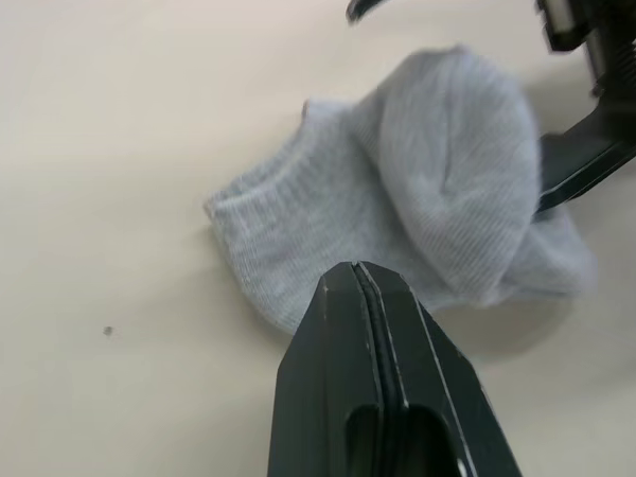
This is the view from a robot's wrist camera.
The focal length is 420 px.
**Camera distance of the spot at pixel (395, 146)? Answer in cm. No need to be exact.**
Approx. 12 cm

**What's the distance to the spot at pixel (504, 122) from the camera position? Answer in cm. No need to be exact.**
Approx. 11 cm

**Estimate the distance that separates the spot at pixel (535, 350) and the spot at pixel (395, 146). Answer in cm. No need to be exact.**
Approx. 7 cm

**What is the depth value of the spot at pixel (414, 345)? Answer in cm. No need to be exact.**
Approx. 6 cm

